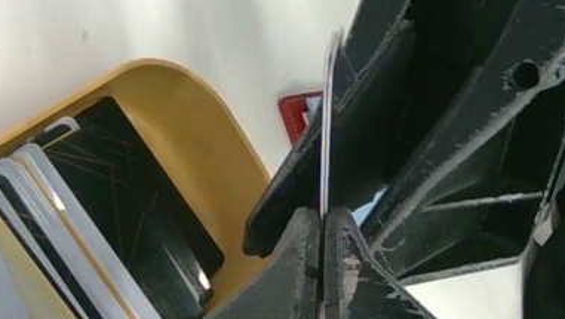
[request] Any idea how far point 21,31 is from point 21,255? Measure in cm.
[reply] 9.9 centimeters
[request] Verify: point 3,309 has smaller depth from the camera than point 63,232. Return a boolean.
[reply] true
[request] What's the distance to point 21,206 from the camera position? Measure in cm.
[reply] 20.1 centimeters
